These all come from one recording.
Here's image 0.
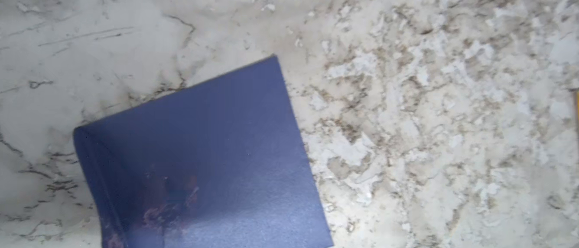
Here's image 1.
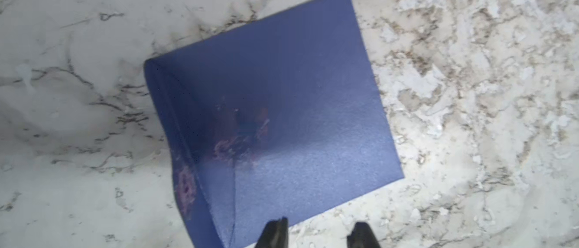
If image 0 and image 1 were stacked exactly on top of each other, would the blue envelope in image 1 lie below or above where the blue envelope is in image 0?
above

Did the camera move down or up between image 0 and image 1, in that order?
down

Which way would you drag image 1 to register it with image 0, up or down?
down

